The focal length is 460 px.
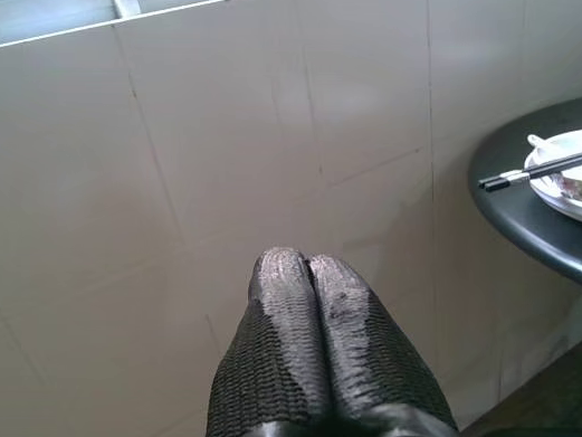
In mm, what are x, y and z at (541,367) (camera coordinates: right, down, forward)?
(562, 335, 1024)

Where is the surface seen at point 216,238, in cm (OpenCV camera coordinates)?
(-8.4, 2.3, 49.8)

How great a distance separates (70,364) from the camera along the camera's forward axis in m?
0.459

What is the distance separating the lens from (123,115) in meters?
0.408

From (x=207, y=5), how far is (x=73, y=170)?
0.643 ft

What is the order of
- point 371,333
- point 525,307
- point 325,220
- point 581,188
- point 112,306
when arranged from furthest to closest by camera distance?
point 525,307 → point 325,220 → point 112,306 → point 581,188 → point 371,333

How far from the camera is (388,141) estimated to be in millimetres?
589

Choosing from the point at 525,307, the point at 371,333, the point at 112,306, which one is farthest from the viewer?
the point at 525,307

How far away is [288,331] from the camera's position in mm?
65

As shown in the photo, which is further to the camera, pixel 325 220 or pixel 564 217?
pixel 325 220

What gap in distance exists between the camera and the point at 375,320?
69 mm

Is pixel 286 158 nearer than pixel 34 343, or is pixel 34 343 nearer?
pixel 34 343

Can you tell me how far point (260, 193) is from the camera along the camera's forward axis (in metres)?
0.511

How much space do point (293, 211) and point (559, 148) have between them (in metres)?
0.283

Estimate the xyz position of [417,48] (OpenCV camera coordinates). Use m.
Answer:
(0.156, -0.211, 0.566)

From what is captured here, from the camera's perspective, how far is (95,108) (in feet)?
1.291

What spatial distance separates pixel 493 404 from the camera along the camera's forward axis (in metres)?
0.962

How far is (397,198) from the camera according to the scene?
63.3 centimetres

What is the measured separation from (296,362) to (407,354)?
1.6cm

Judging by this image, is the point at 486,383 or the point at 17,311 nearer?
the point at 17,311

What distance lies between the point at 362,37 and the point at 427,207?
27.1 cm

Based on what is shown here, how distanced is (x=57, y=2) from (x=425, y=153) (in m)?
0.474

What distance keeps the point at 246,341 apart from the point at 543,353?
3.713 feet
